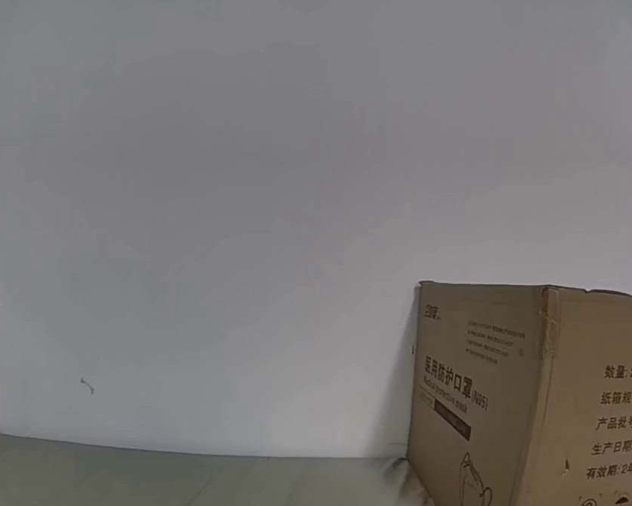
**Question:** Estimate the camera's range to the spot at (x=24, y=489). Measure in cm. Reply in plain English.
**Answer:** Maybe 70.9 centimeters.

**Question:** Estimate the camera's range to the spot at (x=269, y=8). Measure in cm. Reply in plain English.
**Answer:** Maybe 119.0 centimeters.

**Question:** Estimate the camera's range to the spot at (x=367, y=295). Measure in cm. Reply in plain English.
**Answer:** Maybe 114.7 centimeters.

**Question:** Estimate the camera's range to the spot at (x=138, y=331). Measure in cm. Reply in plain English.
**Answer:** Maybe 109.5 centimeters.

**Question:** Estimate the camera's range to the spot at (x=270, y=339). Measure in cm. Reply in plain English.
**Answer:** Maybe 112.0 centimeters.

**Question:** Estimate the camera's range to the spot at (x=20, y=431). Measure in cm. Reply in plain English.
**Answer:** Maybe 103.8 centimeters.

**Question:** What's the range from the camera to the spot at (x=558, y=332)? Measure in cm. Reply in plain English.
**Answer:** About 53.5 centimeters from the camera.

